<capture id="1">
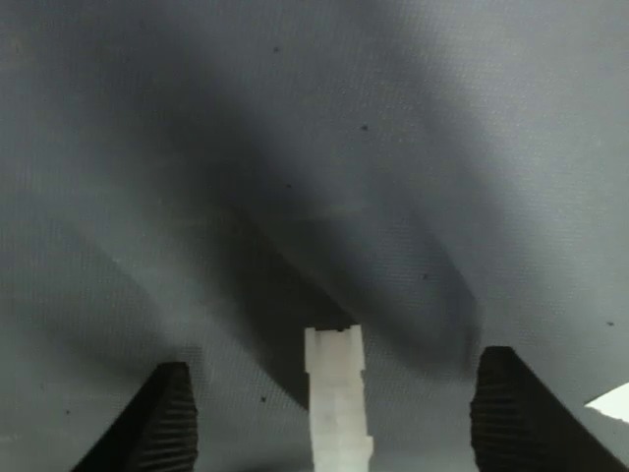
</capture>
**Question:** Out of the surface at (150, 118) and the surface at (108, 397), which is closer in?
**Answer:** the surface at (150, 118)

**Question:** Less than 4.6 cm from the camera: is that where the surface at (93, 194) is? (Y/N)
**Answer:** N

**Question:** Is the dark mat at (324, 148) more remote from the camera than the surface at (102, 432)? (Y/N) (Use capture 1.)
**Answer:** N

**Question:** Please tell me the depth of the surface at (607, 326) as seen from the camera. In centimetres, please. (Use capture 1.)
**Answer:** 12.1 cm

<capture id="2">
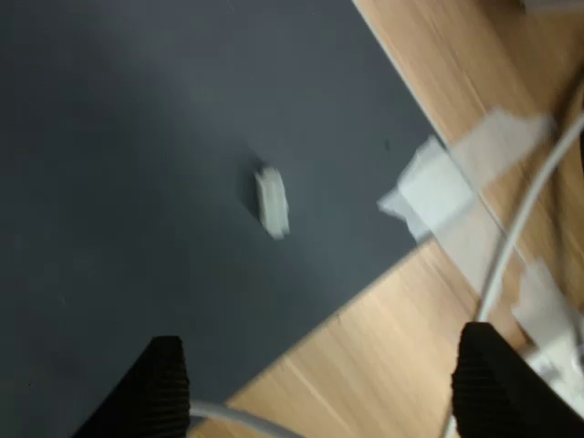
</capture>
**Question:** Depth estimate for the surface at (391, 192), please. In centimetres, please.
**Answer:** 28.6 cm

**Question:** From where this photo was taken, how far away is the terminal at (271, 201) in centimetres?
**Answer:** 26.4 cm

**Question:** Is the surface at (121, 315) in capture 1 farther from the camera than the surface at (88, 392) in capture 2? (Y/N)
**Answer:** N

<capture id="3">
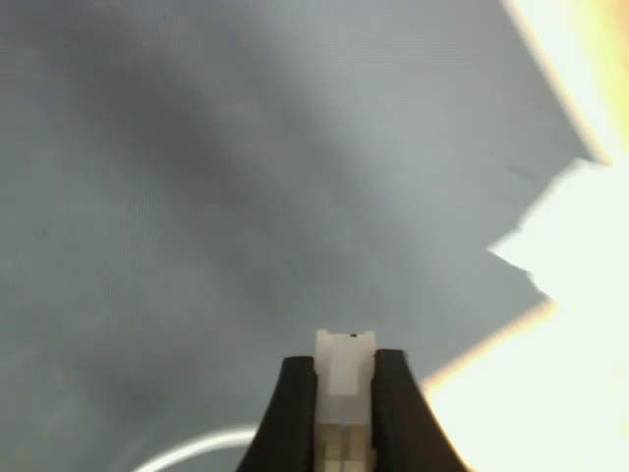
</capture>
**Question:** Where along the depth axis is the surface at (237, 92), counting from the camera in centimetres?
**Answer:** 18.4 cm

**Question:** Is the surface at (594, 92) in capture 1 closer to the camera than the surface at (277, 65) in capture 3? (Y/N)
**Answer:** Y

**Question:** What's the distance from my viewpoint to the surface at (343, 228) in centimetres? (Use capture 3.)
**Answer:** 20.6 cm

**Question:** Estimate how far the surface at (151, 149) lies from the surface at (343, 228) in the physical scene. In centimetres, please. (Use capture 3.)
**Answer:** 6.8 cm

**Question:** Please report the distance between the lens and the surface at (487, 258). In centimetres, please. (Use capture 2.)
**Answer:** 30.5 cm

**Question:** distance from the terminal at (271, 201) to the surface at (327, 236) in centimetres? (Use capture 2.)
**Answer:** 3.8 cm

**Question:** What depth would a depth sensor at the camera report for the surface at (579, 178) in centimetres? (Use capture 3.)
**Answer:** 20.9 cm

